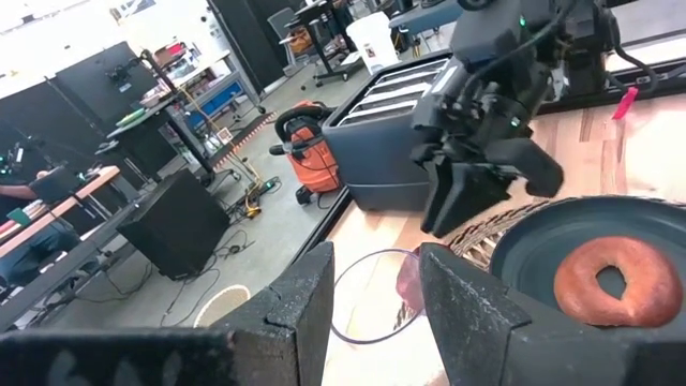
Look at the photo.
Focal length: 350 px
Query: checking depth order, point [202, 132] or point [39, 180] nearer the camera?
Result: Point [39, 180]
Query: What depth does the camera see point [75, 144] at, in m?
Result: About 2.93 m
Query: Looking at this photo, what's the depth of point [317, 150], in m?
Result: About 2.21 m
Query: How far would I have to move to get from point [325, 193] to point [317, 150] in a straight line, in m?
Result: About 0.37 m
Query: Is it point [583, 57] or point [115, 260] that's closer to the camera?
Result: Point [583, 57]
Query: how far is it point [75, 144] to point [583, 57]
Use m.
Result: About 3.60 m
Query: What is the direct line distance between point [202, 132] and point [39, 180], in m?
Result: About 1.89 m
